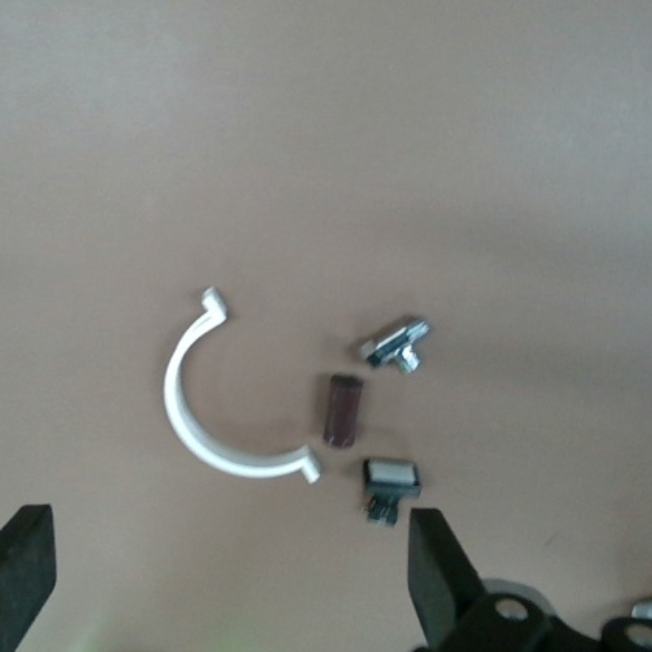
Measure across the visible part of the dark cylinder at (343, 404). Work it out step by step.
Real size: about 6.4 cm
Edges: (337, 445), (348, 375)
Apparent size = sqrt((348 - 337)^2 + (445 - 375)^2) = 71 px
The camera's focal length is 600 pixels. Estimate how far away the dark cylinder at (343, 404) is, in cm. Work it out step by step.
Distance = focal length * real size / apparent size = 600 * 6.4 / 71 = 54.1 cm
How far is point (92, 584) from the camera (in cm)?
62.4
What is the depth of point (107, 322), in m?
0.541
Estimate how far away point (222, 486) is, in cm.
58.3
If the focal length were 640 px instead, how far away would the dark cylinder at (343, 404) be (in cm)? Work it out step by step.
Distance = focal length * real size / apparent size = 640 * 6.4 / 71 = 57.7 cm
